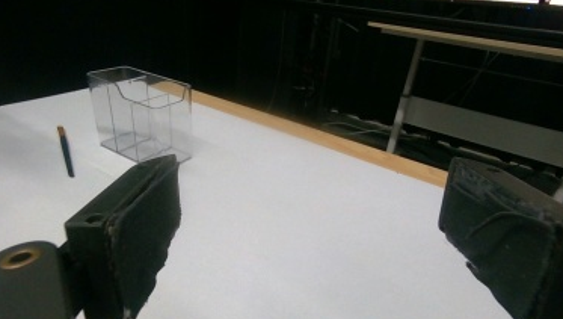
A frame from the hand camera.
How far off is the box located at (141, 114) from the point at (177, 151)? 0.067 metres
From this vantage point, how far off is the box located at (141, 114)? 0.380 metres
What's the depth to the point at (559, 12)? 1.358 metres
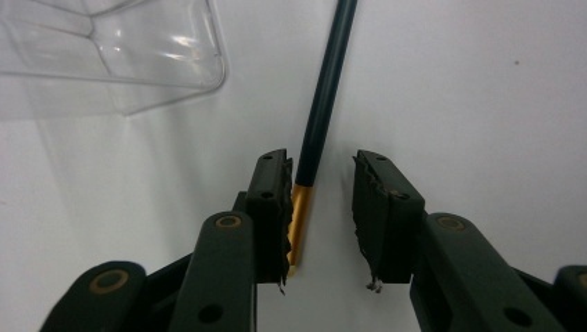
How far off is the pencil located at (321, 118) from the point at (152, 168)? 0.083 metres
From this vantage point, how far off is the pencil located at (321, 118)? 0.112 metres
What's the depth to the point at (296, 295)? 0.135 metres
